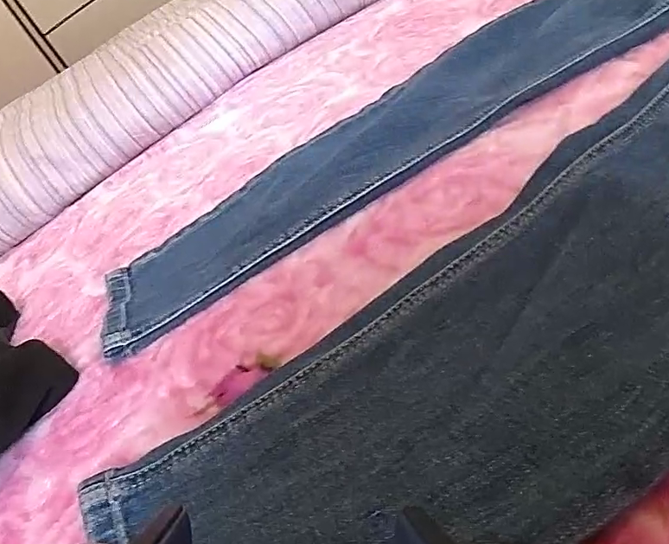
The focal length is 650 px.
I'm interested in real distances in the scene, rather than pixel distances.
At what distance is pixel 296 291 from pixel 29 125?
0.610 m

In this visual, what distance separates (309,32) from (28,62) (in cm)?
127.2

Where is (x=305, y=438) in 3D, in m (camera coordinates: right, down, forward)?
(-0.011, 0.065, 0.245)

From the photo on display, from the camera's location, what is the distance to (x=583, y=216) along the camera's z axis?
0.271 meters

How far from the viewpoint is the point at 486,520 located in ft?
0.590

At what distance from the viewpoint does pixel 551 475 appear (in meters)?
0.182

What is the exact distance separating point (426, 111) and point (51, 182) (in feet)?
1.717

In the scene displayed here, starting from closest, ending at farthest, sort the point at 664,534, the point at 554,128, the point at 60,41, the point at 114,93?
the point at 664,534, the point at 554,128, the point at 114,93, the point at 60,41

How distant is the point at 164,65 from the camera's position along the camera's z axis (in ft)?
2.473

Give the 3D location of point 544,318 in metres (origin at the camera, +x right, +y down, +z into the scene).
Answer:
(0.081, 0.016, 0.237)

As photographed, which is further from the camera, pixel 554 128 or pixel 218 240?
pixel 218 240

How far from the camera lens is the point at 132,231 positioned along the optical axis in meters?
0.598

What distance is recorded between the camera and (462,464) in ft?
0.660

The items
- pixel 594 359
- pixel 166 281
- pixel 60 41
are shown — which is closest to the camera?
pixel 594 359

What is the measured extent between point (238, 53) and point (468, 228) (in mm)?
540

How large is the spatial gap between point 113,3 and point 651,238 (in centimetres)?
187.1

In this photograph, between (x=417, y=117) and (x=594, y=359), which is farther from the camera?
(x=417, y=117)

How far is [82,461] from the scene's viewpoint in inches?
12.75

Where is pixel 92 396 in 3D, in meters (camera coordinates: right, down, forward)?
(-0.152, 0.075, 0.375)

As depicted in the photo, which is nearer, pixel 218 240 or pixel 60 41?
pixel 218 240

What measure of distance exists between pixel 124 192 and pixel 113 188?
0.043 metres

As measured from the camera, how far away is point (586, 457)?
18.1cm

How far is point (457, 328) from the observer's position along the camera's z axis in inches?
10.10
